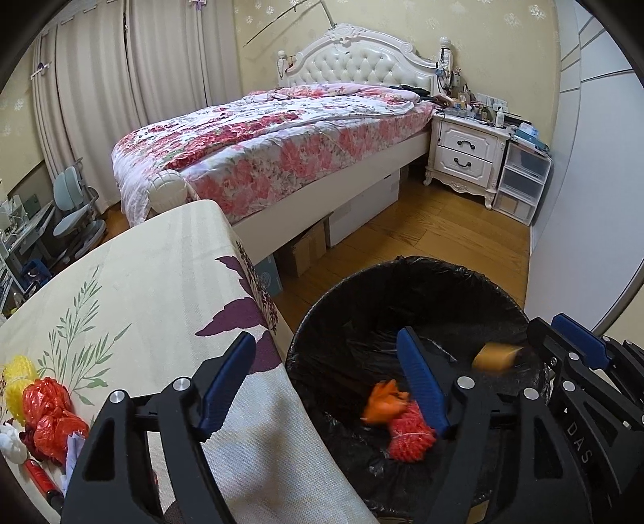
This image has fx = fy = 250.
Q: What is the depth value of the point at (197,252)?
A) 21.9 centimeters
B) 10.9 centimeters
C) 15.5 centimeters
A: A
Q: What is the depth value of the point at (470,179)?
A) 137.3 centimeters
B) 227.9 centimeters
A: A
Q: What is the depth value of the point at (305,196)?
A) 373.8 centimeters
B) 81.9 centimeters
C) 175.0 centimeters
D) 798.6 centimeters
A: B
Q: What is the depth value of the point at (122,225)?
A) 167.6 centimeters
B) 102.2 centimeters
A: A
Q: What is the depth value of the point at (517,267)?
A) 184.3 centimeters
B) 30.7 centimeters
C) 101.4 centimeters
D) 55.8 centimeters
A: C
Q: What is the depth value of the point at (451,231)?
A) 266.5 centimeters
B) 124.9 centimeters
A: B
